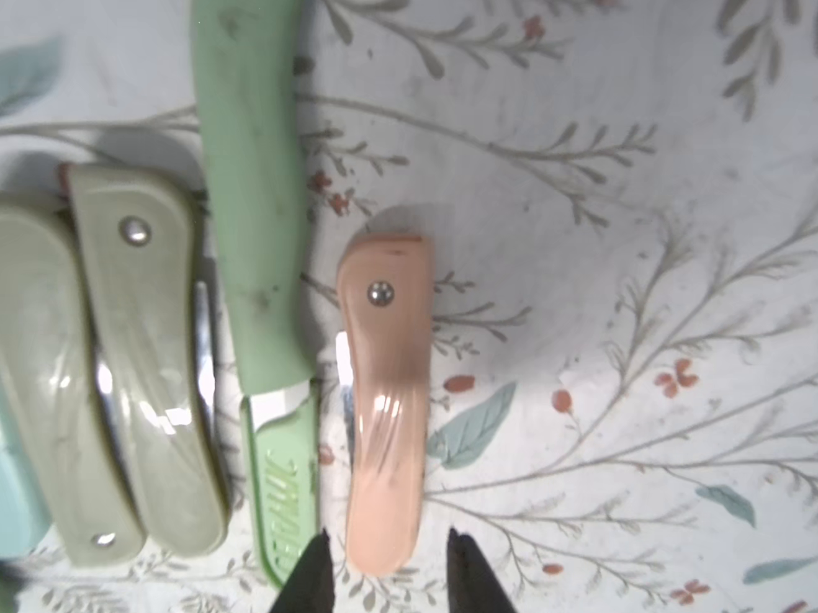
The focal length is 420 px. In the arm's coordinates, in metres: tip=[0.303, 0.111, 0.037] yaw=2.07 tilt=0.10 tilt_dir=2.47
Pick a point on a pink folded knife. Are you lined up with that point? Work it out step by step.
Pink folded knife: at (386, 395)
Spot straight below the gripper: (395, 490)
Error right in the image ≈ -0.002 m
Error up in the image ≈ 0.028 m
Image right, in the arm's axes = (cos(yaw), sin(yaw)) = (cos(2.07), sin(2.07)) = (-0.479, 0.878)
Image up, in the arm's axes = (-sin(yaw), cos(yaw)) = (-0.878, -0.479)
Move = error right * image right + error up * image up = -0.002 * (-0.479, 0.878) + 0.028 * (-0.878, -0.479) = (-0.024, -0.015) m
Target = tip + move = (0.303, 0.111) + (-0.024, -0.015) = (0.279, 0.096) m
Distance to move = sqrt((-0.024)^2 + (-0.015)^2) = 0.028 m
Lined up (within 0.02 m)? 0.028 >= 0.02, so no
